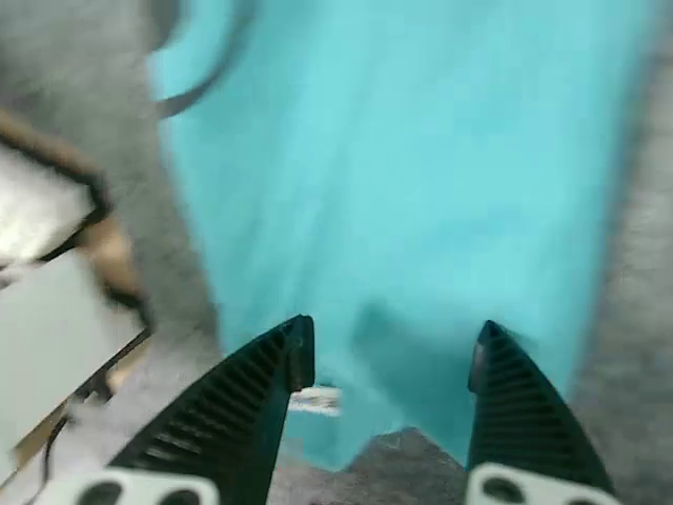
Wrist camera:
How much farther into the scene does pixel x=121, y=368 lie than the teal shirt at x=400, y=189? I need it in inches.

3.2

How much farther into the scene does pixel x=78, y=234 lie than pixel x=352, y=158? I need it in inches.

2.1

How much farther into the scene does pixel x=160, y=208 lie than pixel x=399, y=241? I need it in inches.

0.9

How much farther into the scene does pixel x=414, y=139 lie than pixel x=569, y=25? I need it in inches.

0.9

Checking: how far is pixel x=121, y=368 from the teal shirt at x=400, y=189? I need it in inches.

6.4

